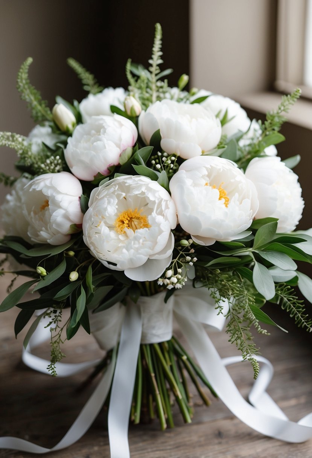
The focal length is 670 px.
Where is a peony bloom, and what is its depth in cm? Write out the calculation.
Location: (131, 226)
Edge pixels: (116, 178), (148, 280)
Size in the image = sqrt((148 - 116)**2 + (280 - 178)**2) = 107 px
True size ~ 11.0 cm
Distance from the camera = focal length * true size / size in the image = 670 * 11.0 / 107 = 68.9 cm
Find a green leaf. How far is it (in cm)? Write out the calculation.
Location: (264, 317)
Edge pixels: (249, 306), (287, 332)
Size in the image = sqrt((287 - 249)**2 + (332 - 306)**2) = 46 px
True size ~ 5.0 cm
Distance from the camera = focal length * true size / size in the image = 670 * 5.0 / 46 = 72.8 cm
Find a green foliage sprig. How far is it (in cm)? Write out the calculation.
Location: (32, 95)
Edge pixels: (21, 64), (43, 120)
Size in the image = sqrt((43 - 21)**2 + (120 - 64)**2) = 60 px
True size ~ 7.8 cm
Distance from the camera = focal length * true size / size in the image = 670 * 7.8 / 60 = 87.1 cm
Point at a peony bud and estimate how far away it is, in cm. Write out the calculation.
Location: (63, 118)
Edge pixels: (55, 105), (72, 131)
Size in the image = sqrt((72 - 55)**2 + (131 - 105)**2) = 31 px
True size ~ 3.8 cm
Distance from the camera = focal length * true size / size in the image = 670 * 3.8 / 31 = 82.1 cm
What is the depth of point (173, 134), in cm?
74.6
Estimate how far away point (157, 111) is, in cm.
76.2
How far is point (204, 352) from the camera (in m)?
0.843
